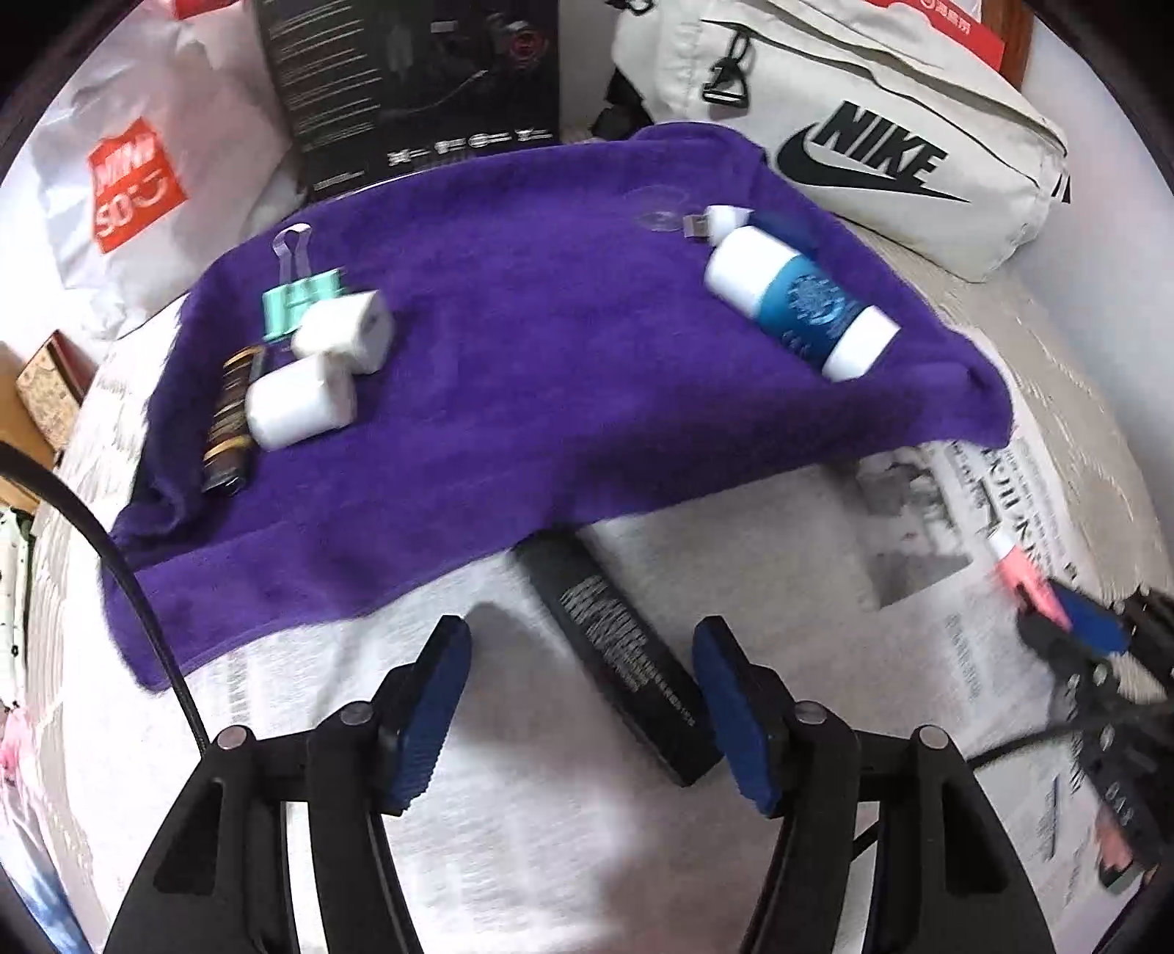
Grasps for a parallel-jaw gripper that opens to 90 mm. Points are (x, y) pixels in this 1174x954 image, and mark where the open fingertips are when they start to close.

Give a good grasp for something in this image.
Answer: [[274, 473], [393, 308]]

